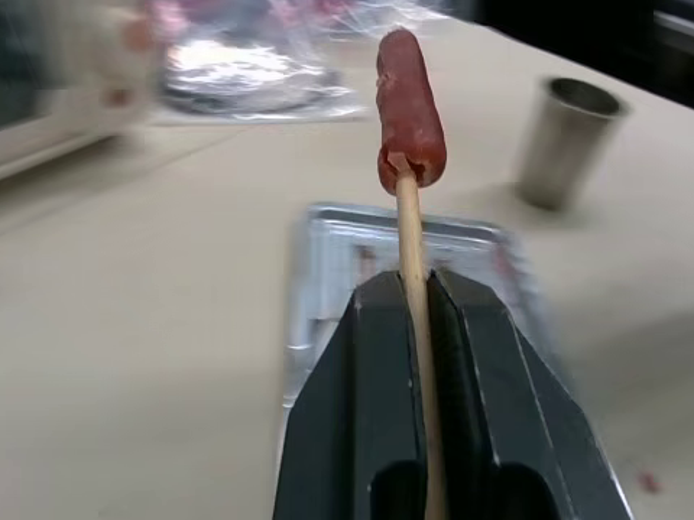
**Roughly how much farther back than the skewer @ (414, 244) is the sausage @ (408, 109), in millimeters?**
29

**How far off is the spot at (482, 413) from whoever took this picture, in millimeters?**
62

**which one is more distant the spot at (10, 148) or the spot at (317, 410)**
spot at (10, 148)

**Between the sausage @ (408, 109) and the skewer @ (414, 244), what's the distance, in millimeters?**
43

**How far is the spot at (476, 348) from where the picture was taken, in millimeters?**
69

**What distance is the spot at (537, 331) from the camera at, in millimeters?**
287

